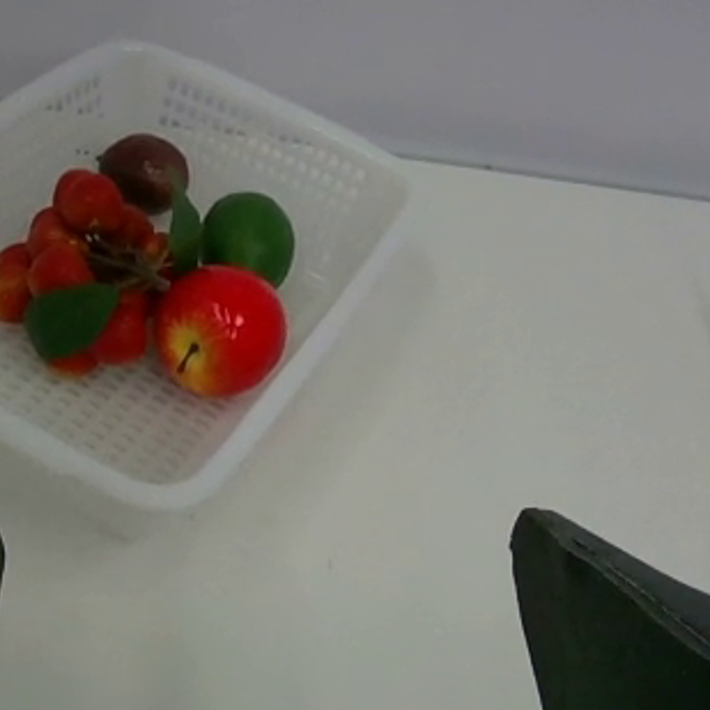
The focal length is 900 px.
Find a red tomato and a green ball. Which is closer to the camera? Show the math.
Red tomato: at (219, 327), depth ≈ 53.1 cm
Green ball: at (249, 230), depth ≈ 60.3 cm
Comparison: 53.1 < 60.3
Closer: red tomato
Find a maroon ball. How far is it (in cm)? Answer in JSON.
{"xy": [143, 166], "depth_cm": 64.2}
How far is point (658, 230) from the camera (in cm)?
81.5
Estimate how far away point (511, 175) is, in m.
0.829
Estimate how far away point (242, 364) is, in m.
0.538
